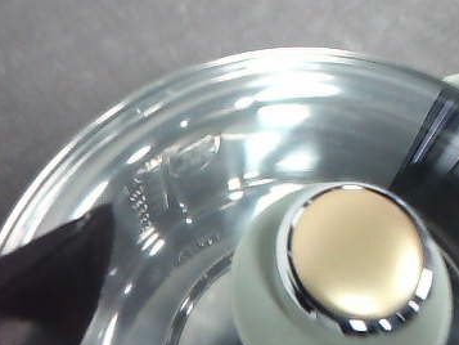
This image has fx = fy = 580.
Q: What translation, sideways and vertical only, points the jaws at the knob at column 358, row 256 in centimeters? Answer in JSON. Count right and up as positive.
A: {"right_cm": 1.3, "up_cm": -3.1}
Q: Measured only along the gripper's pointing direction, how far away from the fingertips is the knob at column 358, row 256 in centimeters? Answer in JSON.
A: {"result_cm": 3.0}
